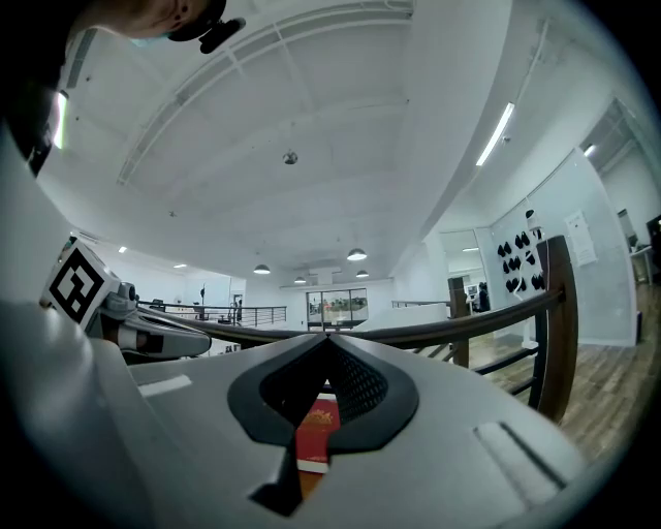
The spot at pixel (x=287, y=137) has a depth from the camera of 2.1 m.
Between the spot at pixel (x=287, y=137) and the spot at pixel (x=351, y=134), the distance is 1.0 m.
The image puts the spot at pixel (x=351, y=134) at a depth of 2.1 m.
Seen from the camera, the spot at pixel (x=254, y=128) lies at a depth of 1.8 m.
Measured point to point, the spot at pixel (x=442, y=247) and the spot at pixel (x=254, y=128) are 4.0 m apart.
